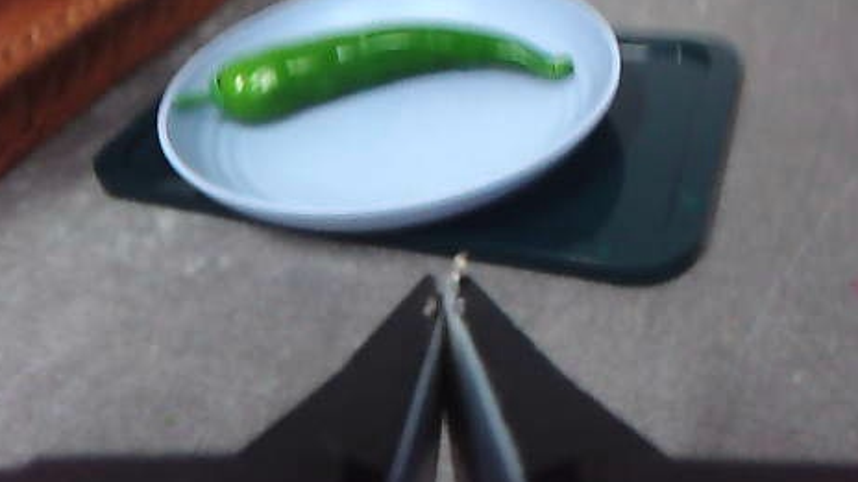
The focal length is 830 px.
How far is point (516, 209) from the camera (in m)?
0.32
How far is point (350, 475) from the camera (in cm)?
6.2
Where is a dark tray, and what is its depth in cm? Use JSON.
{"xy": [622, 213], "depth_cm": 30.9}
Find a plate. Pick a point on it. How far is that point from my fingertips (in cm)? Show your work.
Where the fingertips would meet: pixel (452, 335), depth ≈ 12.3 cm
Plate: pixel (420, 148), depth ≈ 35.4 cm
Forward = object depth - fingertip depth = 35.4 - 12.3 = 23.1 cm
Right of the fingertips ≈ -1.2 cm
Down from the fingertips ≈ -2.4 cm
Total distance = sqrt(forward^2 + right^2 + down^2) = sqrt(23.1^2 + (-1.2)^2 + (-2.4)^2) = 23.3 cm
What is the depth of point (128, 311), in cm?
30.4
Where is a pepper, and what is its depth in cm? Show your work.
Pixel: (259, 87)
Opposite edges: (182, 94), (526, 44)
Apparent span = sqrt((526 - 182)^2 + (94 - 44)^2) = 348 px
True span ≈ 15.7 cm
Distance from the camera = focal length * true span / apparent span = 830 * 15.7 / 348 = 37.4 cm
